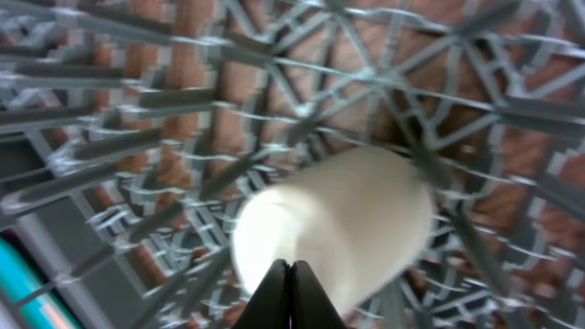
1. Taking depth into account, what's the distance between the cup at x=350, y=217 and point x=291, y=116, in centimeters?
about 10.8 cm
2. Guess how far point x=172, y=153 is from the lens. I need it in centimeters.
about 24.4 cm
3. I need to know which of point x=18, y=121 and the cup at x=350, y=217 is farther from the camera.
point x=18, y=121
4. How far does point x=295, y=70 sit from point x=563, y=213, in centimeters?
about 19.3 cm
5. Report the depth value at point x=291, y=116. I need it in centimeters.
about 21.1 cm
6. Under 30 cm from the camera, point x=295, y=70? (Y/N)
Y
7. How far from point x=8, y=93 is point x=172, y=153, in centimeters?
about 14.9 cm
